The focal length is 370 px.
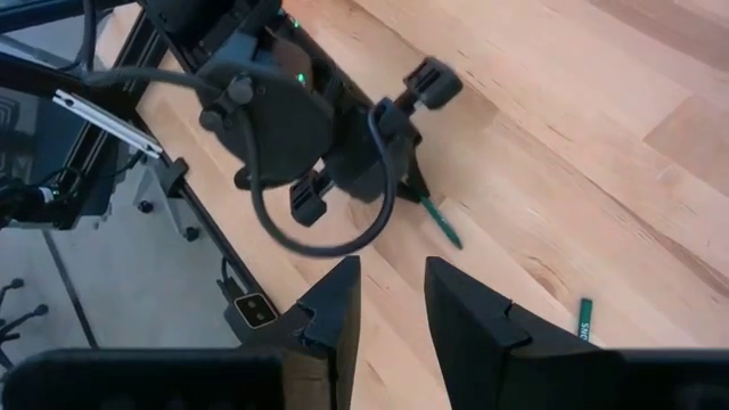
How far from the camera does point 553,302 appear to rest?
0.313 m

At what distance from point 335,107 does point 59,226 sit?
682 mm

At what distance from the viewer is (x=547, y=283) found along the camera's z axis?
31.6cm

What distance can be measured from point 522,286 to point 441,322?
0.881ft

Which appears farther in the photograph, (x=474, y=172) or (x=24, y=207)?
(x=24, y=207)

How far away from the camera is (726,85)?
0.885 feet

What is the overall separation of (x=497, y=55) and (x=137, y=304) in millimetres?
2098

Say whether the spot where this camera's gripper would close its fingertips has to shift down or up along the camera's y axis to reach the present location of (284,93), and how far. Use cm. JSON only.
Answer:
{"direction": "up", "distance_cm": 7.8}

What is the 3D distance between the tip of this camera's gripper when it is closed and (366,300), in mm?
297

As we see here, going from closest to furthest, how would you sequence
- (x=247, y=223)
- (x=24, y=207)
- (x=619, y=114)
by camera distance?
(x=619, y=114), (x=247, y=223), (x=24, y=207)

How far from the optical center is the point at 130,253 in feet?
6.349

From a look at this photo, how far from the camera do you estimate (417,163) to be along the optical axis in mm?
377

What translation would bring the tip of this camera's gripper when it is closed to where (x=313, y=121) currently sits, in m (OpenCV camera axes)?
(-0.037, -0.066, 0.098)

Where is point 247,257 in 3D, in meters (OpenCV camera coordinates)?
(-0.147, 0.066, 0.477)

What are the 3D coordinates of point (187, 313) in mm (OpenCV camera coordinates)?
(-808, 497, 1706)

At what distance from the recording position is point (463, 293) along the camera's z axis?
81 millimetres

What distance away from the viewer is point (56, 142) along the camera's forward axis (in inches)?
52.98

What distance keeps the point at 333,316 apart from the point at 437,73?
0.834 feet

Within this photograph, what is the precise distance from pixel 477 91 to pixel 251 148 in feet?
0.780

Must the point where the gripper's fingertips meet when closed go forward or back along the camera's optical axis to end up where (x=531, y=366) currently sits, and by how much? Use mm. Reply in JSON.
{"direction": "back", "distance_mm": 56}

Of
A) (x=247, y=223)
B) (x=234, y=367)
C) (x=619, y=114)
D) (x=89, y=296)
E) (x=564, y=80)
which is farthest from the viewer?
(x=89, y=296)

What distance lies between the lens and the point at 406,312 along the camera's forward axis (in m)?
0.374

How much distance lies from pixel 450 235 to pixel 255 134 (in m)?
0.218

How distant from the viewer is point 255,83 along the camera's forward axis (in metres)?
0.190

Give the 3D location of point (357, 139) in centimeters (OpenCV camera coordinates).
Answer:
(-0.3, -4.6, 25.8)

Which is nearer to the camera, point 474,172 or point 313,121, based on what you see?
point 313,121

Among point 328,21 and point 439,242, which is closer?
point 439,242
